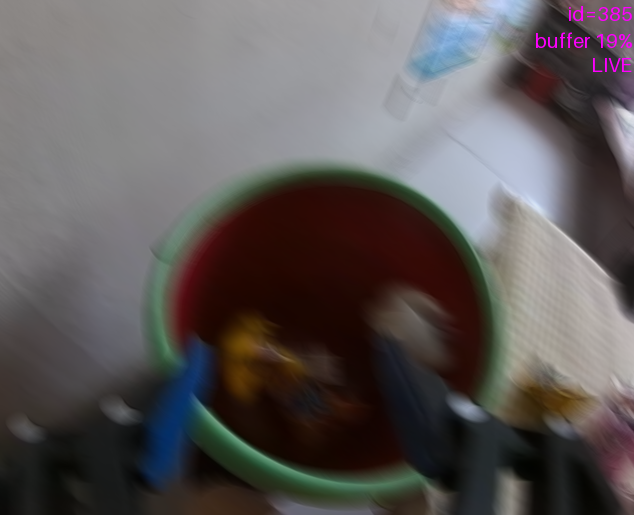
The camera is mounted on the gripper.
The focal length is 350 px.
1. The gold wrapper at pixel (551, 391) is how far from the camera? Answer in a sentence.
The distance between the lens and the gold wrapper at pixel (551, 391) is 21.0 cm.
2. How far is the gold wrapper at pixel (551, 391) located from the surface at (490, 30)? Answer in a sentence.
The Euclidean distance from the gold wrapper at pixel (551, 391) to the surface at (490, 30) measures 113.1 cm.
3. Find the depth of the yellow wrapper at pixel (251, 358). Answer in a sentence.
In camera coordinates, the yellow wrapper at pixel (251, 358) has a depth of 21.7 cm.
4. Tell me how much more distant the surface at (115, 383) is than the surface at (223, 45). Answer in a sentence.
The depth of the surface at (115, 383) minus the depth of the surface at (223, 45) comes out to 23.0 cm.
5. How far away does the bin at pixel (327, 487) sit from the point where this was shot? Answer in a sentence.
In this image, the depth of the bin at pixel (327, 487) is roughly 13.9 cm.
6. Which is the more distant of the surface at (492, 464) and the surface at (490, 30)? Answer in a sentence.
Depth comparison of the surface at (492, 464) and the surface at (490, 30): the farther is the surface at (490, 30).
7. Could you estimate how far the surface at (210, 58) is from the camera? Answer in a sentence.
From the viewpoint of this photo, the surface at (210, 58) is 23.6 cm away.
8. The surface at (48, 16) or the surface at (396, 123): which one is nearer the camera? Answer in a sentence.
Looking at the surface at (48, 16) and the surface at (396, 123), the camera sits closer to the surface at (48, 16).
